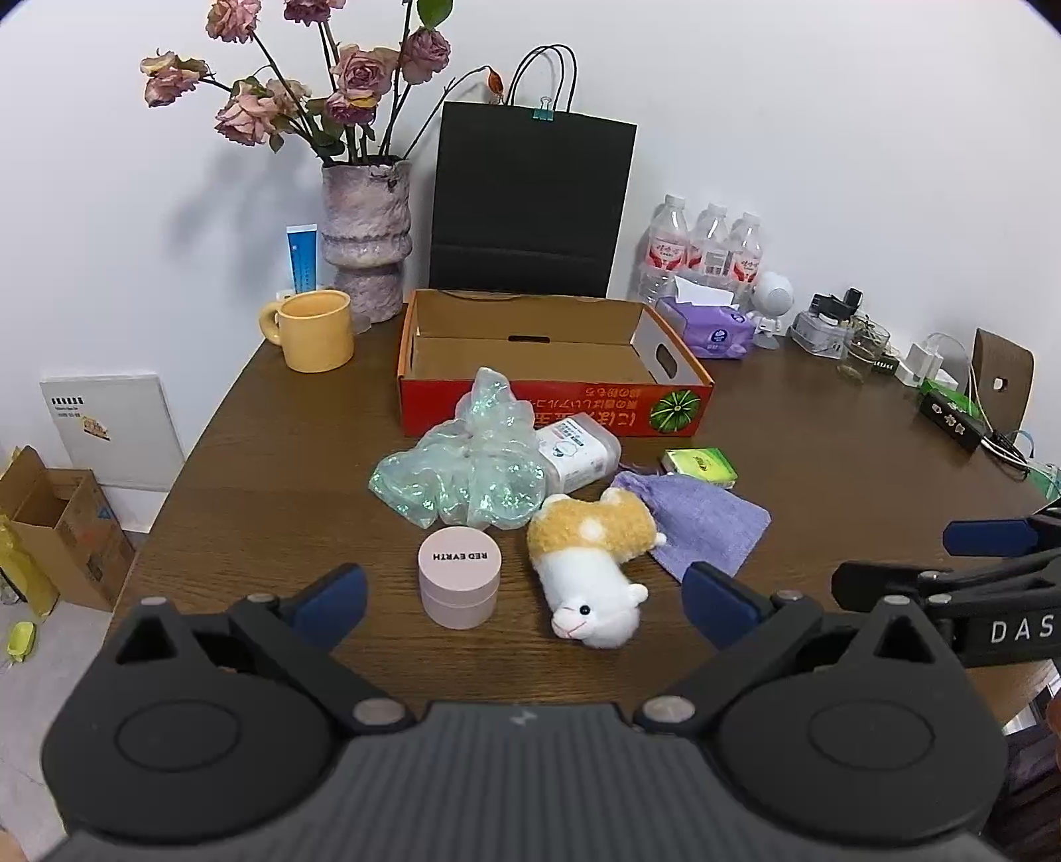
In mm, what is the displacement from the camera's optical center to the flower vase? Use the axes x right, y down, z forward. (-216, -269, 606)
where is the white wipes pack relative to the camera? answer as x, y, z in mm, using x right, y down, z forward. (49, 5, 436)
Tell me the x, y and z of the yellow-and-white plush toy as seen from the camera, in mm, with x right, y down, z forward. (44, 80, 328)
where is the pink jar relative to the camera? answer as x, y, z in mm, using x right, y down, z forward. (-42, 84, 307)
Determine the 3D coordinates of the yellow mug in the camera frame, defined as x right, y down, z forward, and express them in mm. (-249, -135, 541)
